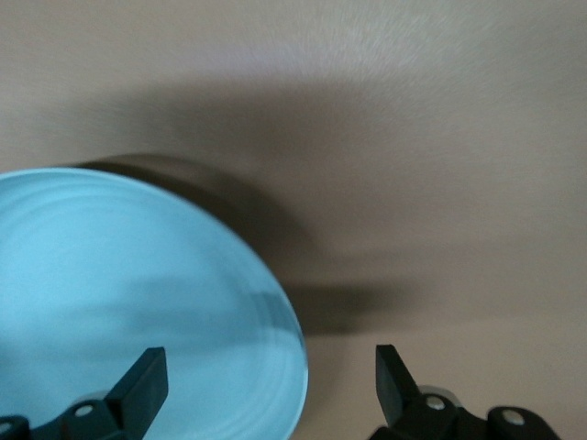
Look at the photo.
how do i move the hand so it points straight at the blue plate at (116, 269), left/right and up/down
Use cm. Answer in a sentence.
Depth aside, aligning with the blue plate at (116, 269) needs a move of 8.3 centimetres to the left and 3.2 centimetres up.
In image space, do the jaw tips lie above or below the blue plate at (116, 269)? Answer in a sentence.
In the picture, the jaw tips are below the blue plate at (116, 269).
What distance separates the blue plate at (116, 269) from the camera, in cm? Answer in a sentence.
The estimated depth of the blue plate at (116, 269) from the camera is 18.5 centimetres.
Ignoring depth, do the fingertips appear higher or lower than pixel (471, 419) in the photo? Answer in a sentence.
The fingertips are higher in the photo.
